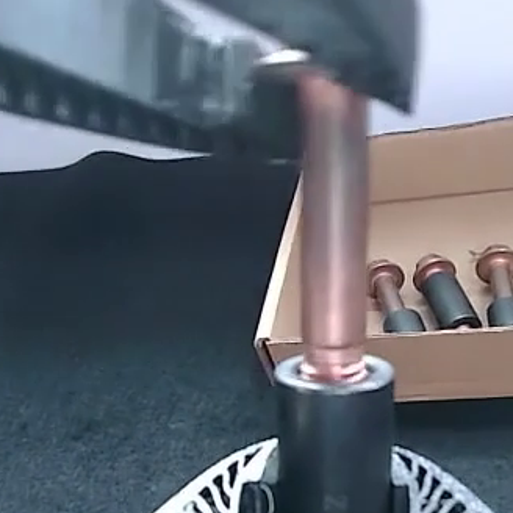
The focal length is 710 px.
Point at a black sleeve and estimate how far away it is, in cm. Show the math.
Pixel: (333, 479)
Opposite edges: (278, 473), (392, 479)
Span in pixels = sqrt((392 - 278)^2 + (479 - 473)^2) = 114 px
Actual span ≈ 1.9 cm
Depth = focal length * actual span / span in pixels = 710 * 1.9 / 114 = 11.8 cm
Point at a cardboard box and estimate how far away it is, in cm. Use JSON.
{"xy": [479, 362], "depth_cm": 27.4}
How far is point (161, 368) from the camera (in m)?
0.34
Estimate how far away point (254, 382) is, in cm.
32.0
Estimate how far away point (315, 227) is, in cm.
11.3
